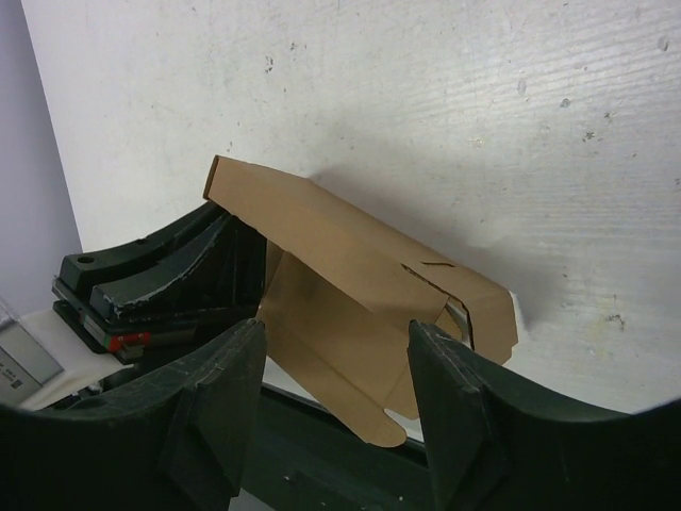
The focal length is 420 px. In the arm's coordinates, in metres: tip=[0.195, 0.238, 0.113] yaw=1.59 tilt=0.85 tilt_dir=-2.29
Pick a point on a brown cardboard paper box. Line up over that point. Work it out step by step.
Brown cardboard paper box: at (348, 279)
Spot straight below the gripper: (385, 278)
Offset right in the image ~ -0.016 m
Offset up in the image ~ -0.004 m
Image right, in the arm's axes = (cos(yaw), sin(yaw)) = (cos(1.59), sin(1.59)) = (-0.019, 1.000)
Image up, in the arm's axes = (-sin(yaw), cos(yaw)) = (-1.000, -0.019)
Move = offset right * image right + offset up * image up = -0.016 * (-0.019, 1.000) + (-0.004) * (-1.000, -0.019) = (0.004, -0.016) m
Goal = tip + move = (0.195, 0.238) + (0.004, -0.016) = (0.199, 0.222) m
Distance to move = sqrt(0.004**2 + (-0.016)**2) = 0.016 m
Lined up to begin with (within 0.02 m)? 0.016 < 0.02, so yes
